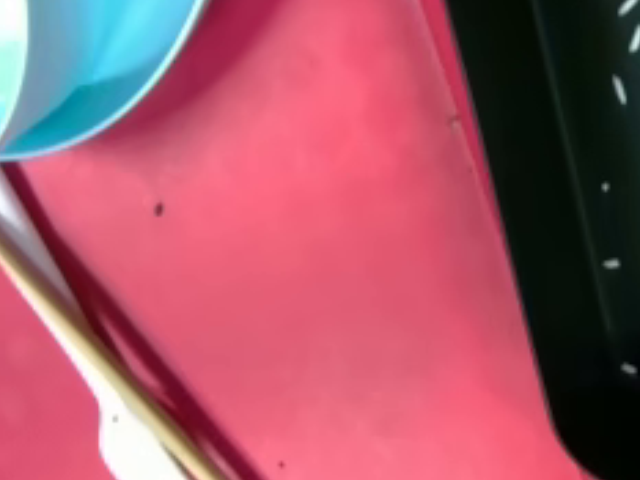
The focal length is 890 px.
ok so the spot at [221, 75] and the spot at [39, 379], which one is further away from the camera in this shot
The spot at [39, 379]
Is the spot at [81, 185] in excess of 0.16 meters from the lens? Write 1 for yes and 0 for no.
1
closest to cam between the spot at [240, 229] and the spot at [1, 289]?
The spot at [240, 229]
Please report the distance between the lens and the spot at [53, 338].
0.326 meters
Could you estimate how far the spot at [12, 453] is from the camera?
0.353 meters
